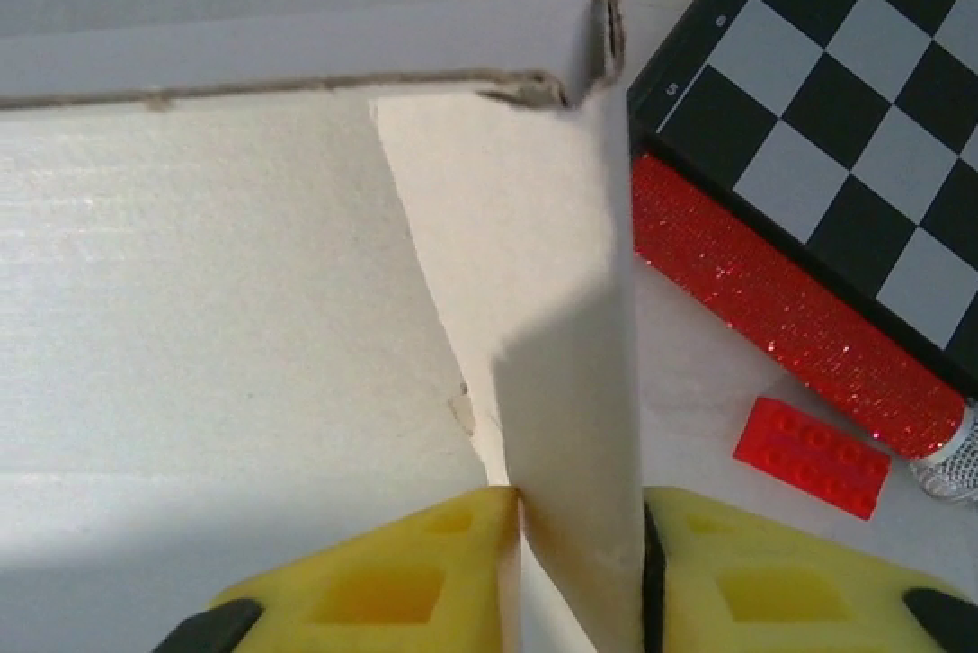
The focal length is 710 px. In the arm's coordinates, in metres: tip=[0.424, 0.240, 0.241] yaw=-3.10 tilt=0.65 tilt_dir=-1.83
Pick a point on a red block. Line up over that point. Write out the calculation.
Red block: pixel (784, 443)
Going straight down, the gripper lands at: (578, 522)
Error right in the image ≈ 0.140 m
Error up in the image ≈ -0.015 m (as if seen from straight overhead; perspective puts the point's pixel above the landing spot)
Image right, in the arm's axes = (cos(yaw), sin(yaw)) = (cos(-3.10), sin(-3.10)) = (-0.999, -0.042)
Image up, in the arm's axes = (-sin(yaw), cos(yaw)) = (0.042, -0.999)
Move = error right × image right + error up × image up = 0.140 × (-0.999, -0.042) + (-0.015) × (0.042, -0.999) = (-0.140, 0.009) m
Target = tip + move = (0.424, 0.240) + (-0.140, 0.009) = (0.284, 0.249) m
Length of the move = √((-0.140)² + 0.009²) = 0.140 m
Lined up before the move (within 0.02 m)? 0.140 ≥ 0.02, so no
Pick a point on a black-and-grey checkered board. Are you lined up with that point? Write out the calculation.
Black-and-grey checkered board: pixel (876, 101)
Going straight down, the gripper lands at: (578, 522)
Error right in the image ≈ 0.178 m
Error up in the image ≈ 0.137 m
Image right, in the arm's axes = (cos(yaw), sin(yaw)) = (cos(-3.10), sin(-3.10)) = (-0.999, -0.042)
Image up, in the arm's axes = (-sin(yaw), cos(yaw)) = (0.042, -0.999)
Move = error right × image right + error up × image up = 0.178 × (-0.999, -0.042) + 0.137 × (0.042, -0.999) = (-0.172, -0.144) m
Target = tip + move = (0.424, 0.240) + (-0.172, -0.144) = (0.252, 0.096) m
Length of the move = √((-0.172)² + (-0.144)²) = 0.224 m
Lined up (within 0.02 m)? 0.224 ≥ 0.02, so no
